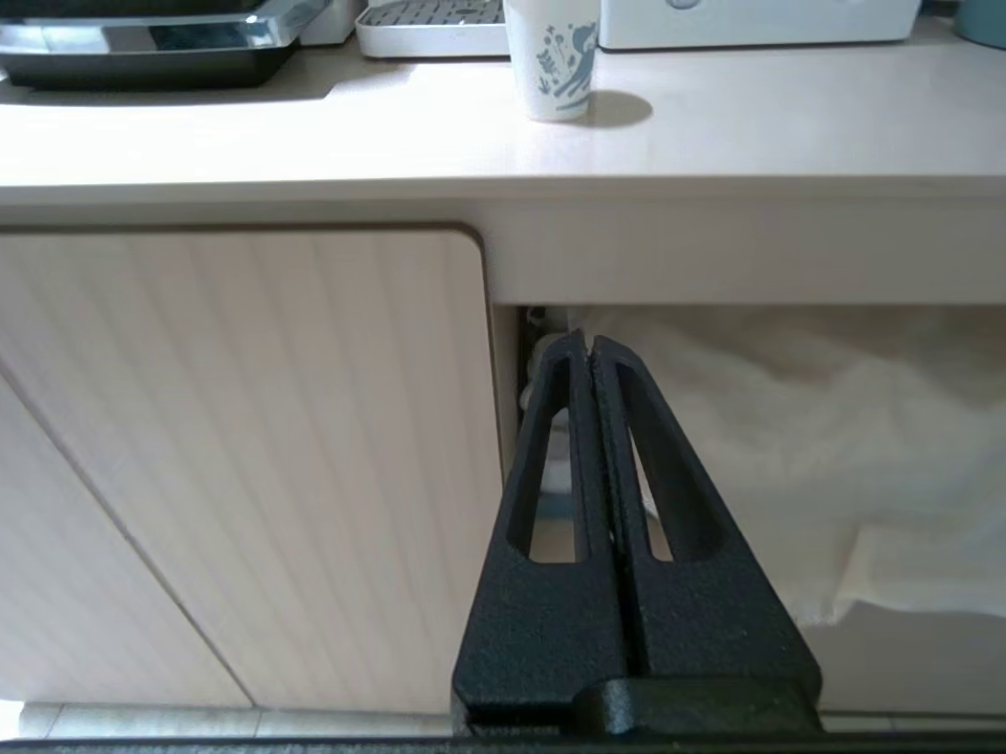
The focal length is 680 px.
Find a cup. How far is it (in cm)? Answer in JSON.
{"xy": [568, 56], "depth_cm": 45.9}
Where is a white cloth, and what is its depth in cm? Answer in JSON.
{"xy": [950, 448], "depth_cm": 71.4}
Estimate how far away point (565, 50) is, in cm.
45.6
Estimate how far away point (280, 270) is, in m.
0.48
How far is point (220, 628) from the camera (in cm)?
84.4
